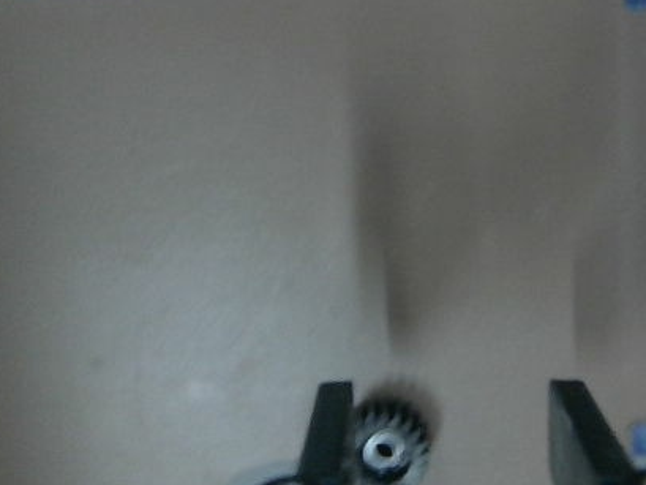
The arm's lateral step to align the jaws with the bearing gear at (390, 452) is 1.4 centimetres left.
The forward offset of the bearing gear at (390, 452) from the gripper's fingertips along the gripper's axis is 2.4 centimetres.
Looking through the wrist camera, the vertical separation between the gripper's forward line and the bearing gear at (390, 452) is 1.8 centimetres down.
